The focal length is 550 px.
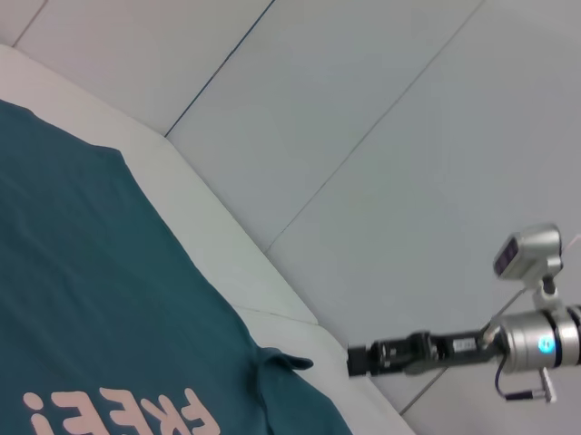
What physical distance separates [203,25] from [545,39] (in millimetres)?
606

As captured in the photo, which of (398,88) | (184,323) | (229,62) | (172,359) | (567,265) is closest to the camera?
(172,359)

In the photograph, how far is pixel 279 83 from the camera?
108.8cm

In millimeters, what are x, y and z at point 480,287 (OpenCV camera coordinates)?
(300, 102, 852)

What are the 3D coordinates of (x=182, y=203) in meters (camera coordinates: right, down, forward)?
(-0.168, -0.030, 0.915)

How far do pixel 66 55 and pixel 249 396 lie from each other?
2.361 feet

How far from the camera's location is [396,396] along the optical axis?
34.57 inches

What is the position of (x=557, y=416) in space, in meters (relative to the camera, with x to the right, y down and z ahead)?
(0.380, 0.272, 0.775)

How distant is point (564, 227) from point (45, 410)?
73.6 centimetres

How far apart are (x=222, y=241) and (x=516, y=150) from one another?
1.577ft

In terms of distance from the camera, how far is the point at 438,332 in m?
0.870

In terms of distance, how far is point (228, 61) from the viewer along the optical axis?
1.159m

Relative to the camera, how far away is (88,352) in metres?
0.414

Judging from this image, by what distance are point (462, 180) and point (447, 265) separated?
13.9cm

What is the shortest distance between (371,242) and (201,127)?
0.460 m

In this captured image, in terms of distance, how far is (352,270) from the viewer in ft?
3.126

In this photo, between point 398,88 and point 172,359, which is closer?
point 172,359

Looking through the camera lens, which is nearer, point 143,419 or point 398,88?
point 143,419

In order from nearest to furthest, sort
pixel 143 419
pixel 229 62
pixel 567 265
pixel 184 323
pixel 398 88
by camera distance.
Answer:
pixel 143 419 → pixel 184 323 → pixel 567 265 → pixel 398 88 → pixel 229 62

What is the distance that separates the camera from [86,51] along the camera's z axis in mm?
986

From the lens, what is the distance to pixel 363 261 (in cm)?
94.7

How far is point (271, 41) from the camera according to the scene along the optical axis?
1.111 meters
